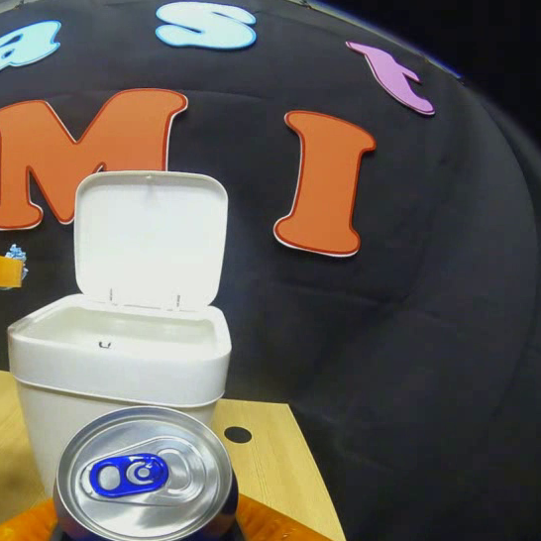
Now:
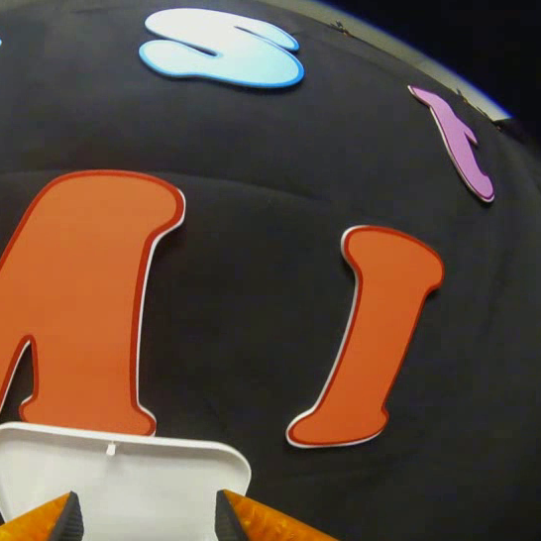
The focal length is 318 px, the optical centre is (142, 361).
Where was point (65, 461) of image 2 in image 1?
[121, 193]
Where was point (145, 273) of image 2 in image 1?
[168, 130]
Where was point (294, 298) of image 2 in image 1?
[258, 145]
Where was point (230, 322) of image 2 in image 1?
[220, 156]
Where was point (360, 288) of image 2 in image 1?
[303, 142]
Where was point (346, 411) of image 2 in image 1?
[319, 227]
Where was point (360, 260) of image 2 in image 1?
[299, 126]
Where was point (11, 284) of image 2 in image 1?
[92, 139]
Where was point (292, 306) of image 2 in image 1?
[258, 149]
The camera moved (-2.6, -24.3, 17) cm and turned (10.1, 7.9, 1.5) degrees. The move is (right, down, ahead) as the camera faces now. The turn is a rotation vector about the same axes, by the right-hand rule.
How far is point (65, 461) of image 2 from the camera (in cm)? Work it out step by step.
Same point in image 1: (121, 193)
Lens distortion: too large to triangulate
Depth by eye ≈ 19.8 cm
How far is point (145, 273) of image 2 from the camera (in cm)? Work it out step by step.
Same point in image 1: (168, 130)
Lens distortion: too large to triangulate
Depth by eye ≈ 25.4 cm
